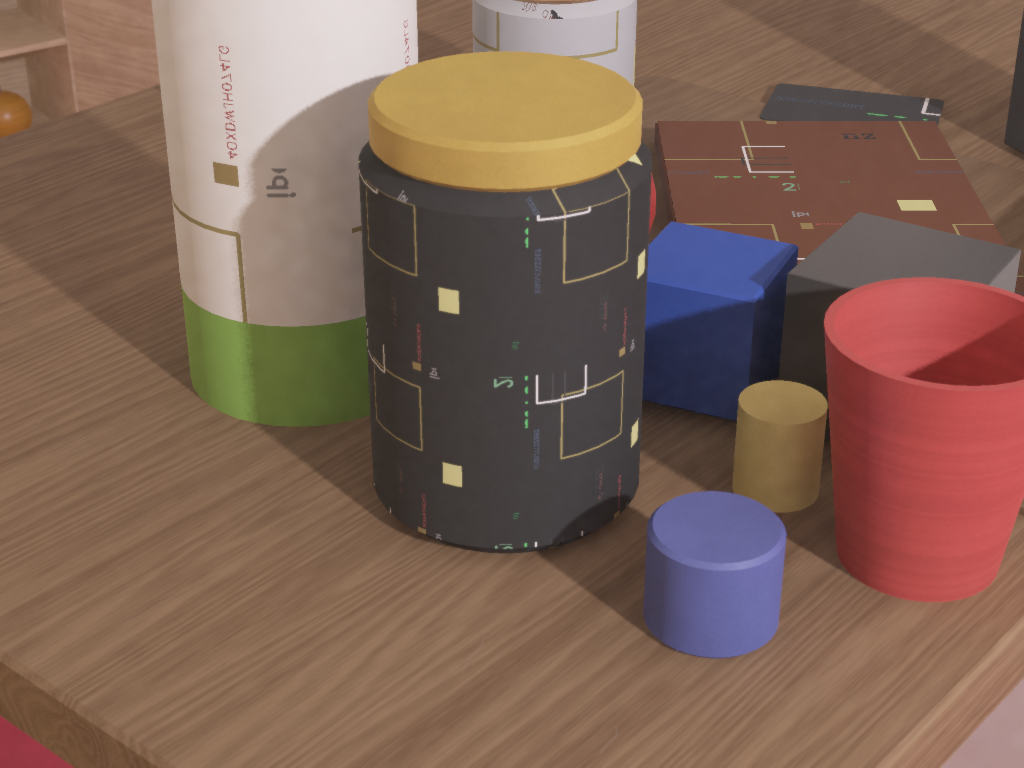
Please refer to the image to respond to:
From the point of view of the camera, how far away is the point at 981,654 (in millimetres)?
509

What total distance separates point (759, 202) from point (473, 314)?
0.283 meters

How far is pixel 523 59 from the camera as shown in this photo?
0.546 metres

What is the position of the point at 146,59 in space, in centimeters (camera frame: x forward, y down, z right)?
(225.0, -41.6, -46.8)

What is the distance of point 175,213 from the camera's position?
0.612m

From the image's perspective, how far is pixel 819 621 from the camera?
0.523 metres

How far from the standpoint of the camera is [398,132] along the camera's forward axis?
49.7 centimetres

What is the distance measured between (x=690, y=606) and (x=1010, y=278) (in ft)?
0.611

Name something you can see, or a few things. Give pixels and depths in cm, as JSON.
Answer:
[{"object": "jar", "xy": [505, 296], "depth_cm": 50.3}]

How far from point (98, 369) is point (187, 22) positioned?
157 mm

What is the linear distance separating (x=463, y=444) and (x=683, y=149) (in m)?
0.322

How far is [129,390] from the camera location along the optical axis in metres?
0.645

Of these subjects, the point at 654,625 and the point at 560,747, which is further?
the point at 654,625

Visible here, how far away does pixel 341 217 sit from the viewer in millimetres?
587

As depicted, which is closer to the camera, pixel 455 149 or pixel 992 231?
pixel 455 149

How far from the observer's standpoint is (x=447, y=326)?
51.1cm

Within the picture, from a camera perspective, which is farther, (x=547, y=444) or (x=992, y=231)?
(x=992, y=231)

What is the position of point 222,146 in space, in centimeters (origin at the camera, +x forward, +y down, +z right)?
(57.4, -7.8, -9.5)
